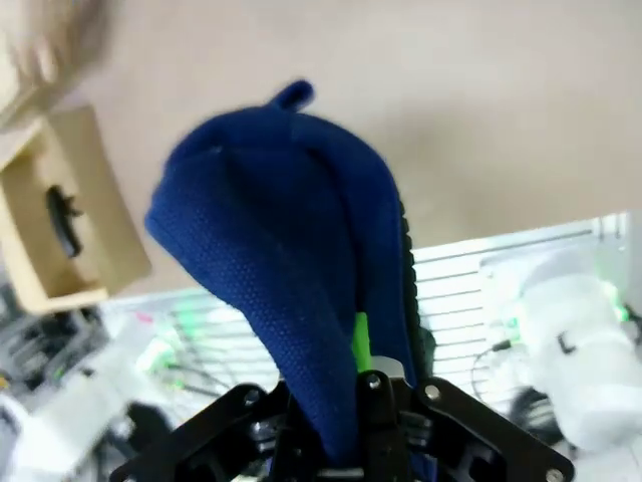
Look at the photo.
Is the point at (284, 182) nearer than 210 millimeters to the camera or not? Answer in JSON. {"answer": true}
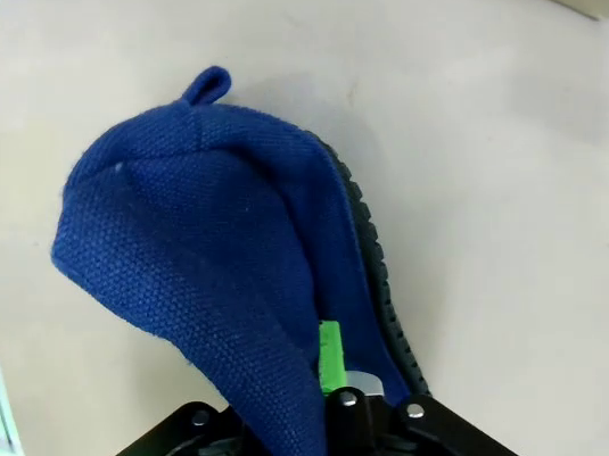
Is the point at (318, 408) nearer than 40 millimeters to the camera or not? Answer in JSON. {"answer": false}
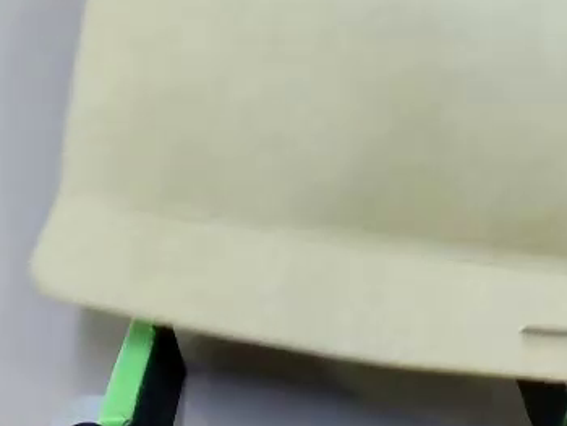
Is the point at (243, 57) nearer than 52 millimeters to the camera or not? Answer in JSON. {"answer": false}
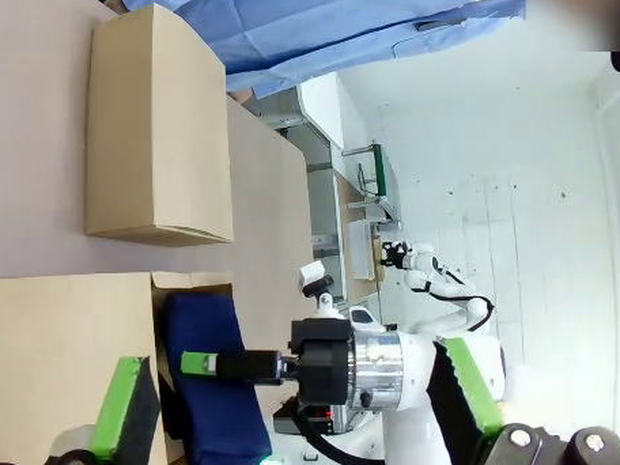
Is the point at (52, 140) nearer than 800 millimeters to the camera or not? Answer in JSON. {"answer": true}
